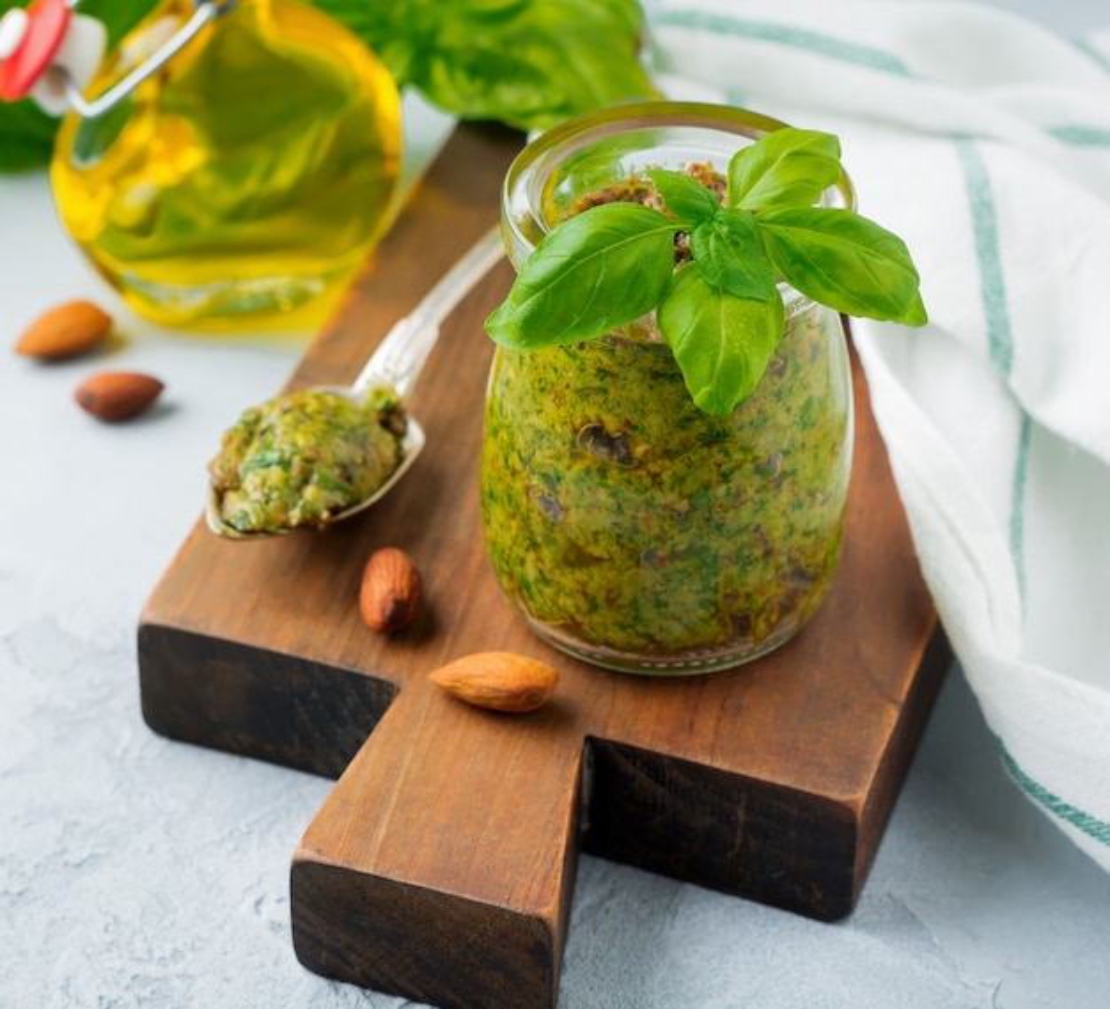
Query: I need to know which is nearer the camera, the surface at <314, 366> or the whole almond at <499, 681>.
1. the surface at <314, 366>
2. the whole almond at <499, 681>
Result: 2.
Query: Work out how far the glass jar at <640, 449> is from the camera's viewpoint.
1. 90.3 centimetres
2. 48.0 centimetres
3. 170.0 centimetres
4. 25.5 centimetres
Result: 2.
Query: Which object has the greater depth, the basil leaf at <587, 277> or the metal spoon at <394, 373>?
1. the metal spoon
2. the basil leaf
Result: 1.
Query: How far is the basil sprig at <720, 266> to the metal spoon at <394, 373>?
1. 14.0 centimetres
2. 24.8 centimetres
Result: 1.
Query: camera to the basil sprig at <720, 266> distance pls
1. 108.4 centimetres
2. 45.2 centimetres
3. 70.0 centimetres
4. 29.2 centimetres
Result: 2.
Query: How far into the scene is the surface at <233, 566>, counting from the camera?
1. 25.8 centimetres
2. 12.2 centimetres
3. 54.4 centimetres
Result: 3.
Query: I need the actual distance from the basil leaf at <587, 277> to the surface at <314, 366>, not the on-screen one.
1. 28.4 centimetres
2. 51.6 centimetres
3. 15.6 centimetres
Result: 3.
